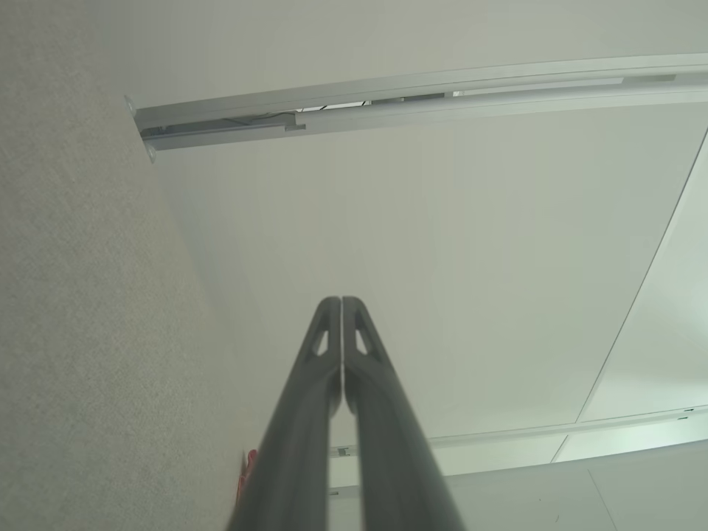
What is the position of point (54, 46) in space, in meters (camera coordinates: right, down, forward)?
(-0.185, -0.136, 0.216)

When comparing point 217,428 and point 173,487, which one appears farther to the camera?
point 217,428

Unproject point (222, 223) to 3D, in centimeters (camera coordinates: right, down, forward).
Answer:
(-25.2, -8.2, 69.3)

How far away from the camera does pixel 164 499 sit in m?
0.269

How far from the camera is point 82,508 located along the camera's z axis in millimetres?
185

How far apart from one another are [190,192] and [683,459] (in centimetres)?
182.8

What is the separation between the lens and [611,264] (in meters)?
0.823

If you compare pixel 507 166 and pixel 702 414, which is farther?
pixel 702 414

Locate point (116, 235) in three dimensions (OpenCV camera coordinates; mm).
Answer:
(-171, -22, 255)

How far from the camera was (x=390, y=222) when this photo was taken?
0.725 meters

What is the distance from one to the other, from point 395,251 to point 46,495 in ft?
2.169

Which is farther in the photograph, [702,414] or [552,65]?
[702,414]

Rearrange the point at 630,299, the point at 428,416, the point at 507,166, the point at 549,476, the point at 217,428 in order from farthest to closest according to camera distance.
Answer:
1. the point at 549,476
2. the point at 428,416
3. the point at 630,299
4. the point at 507,166
5. the point at 217,428

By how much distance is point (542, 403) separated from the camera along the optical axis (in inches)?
43.74

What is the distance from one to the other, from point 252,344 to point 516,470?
1104 mm

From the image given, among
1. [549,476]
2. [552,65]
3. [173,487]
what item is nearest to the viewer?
[173,487]

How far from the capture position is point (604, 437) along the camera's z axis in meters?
1.252

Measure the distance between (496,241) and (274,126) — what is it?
493mm

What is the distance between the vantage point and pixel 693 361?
41.21 inches

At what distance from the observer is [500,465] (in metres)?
1.303

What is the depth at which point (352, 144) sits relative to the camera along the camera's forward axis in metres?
0.635

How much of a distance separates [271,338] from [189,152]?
1.509ft

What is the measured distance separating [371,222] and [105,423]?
1.874ft
